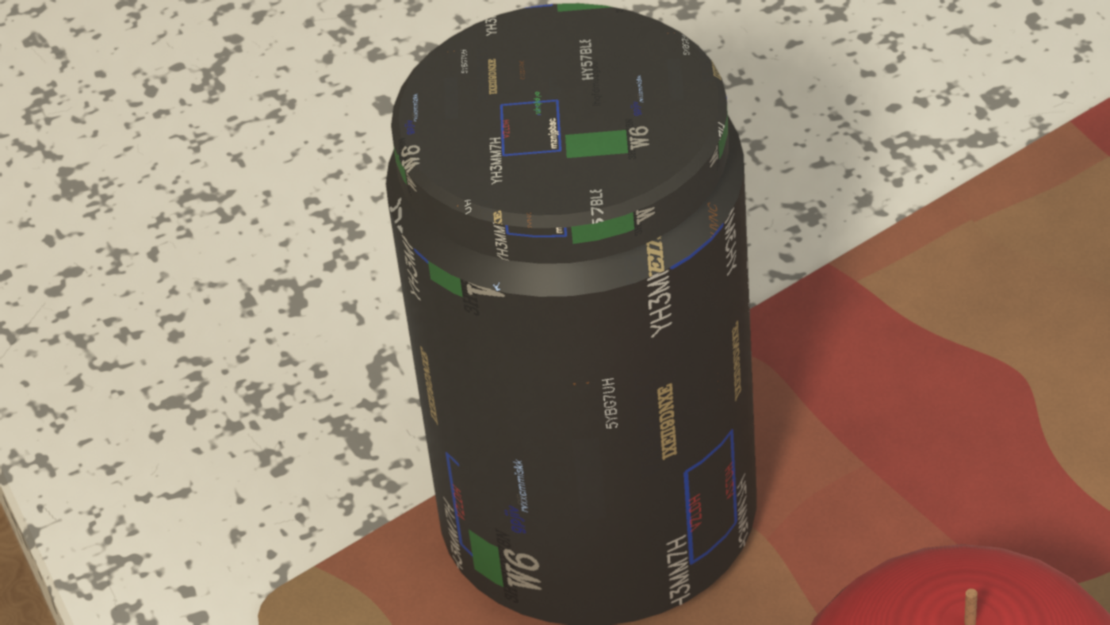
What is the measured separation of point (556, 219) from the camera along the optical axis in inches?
24.30

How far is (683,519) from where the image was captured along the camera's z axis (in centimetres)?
69.3

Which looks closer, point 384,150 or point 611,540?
point 611,540

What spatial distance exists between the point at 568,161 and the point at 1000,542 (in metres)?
0.177

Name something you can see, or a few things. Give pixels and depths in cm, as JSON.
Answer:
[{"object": "jar", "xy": [578, 309], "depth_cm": 63.1}]

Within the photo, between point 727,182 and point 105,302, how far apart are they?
245 mm

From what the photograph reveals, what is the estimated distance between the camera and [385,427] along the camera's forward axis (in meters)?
0.776

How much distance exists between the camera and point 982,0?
885 mm

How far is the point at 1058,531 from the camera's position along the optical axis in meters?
0.730

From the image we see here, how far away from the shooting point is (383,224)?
833 millimetres

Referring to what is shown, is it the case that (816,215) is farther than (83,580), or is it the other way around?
(816,215)

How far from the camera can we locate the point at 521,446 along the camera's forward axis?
66.7cm

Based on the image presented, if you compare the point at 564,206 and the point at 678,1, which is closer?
the point at 564,206

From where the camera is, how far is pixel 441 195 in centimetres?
62.6

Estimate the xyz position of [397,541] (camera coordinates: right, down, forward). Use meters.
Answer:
(-0.042, 0.061, 0.745)

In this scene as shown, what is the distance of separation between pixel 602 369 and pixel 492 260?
38 millimetres

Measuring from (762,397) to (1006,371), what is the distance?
2.66 inches

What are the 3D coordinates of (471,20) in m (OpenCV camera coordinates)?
(-0.027, -0.094, 0.897)
